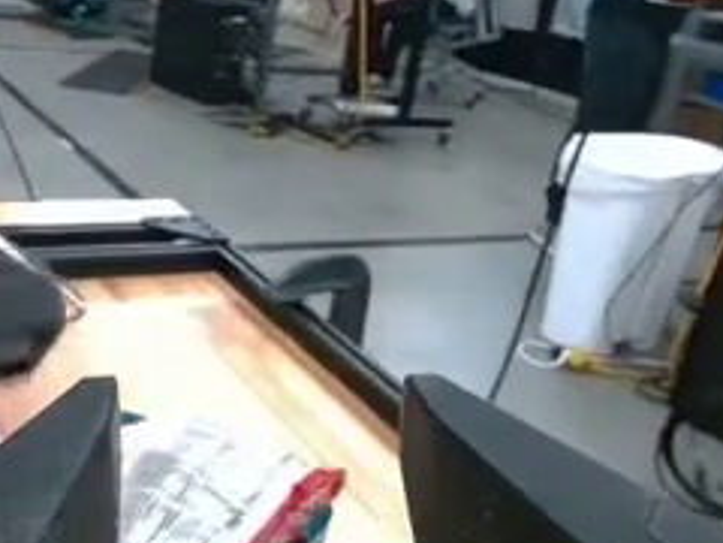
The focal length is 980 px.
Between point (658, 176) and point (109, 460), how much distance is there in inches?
103.39

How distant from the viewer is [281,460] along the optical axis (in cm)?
38.4

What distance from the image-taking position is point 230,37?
4.524 meters

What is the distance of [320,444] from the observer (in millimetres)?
590

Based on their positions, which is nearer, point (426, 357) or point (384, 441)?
point (384, 441)

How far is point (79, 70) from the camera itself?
4771mm

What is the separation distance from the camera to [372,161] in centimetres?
421.7

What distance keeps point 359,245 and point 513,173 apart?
1436 mm

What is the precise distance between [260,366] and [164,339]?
71 mm

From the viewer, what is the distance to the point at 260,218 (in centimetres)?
328.7

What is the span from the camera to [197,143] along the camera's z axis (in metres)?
3.982

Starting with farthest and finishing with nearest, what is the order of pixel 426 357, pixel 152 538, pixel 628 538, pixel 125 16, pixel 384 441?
pixel 125 16 > pixel 426 357 > pixel 384 441 > pixel 152 538 > pixel 628 538

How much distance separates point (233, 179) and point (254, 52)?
42.72 inches

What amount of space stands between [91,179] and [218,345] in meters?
2.777

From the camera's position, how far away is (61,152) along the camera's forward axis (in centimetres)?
352.4

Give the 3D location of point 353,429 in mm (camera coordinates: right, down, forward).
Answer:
(-7, 97, 614)

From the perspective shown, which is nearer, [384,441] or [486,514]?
[486,514]

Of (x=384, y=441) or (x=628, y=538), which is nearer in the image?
(x=628, y=538)

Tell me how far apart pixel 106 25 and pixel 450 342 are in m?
3.438

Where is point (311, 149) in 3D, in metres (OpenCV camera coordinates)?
(-0.229, -0.530, 4.264)

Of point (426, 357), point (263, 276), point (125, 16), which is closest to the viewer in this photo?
point (263, 276)

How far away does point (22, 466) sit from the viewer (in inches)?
3.10

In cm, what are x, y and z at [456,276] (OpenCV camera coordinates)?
(28.1, 1.3, 318.7)
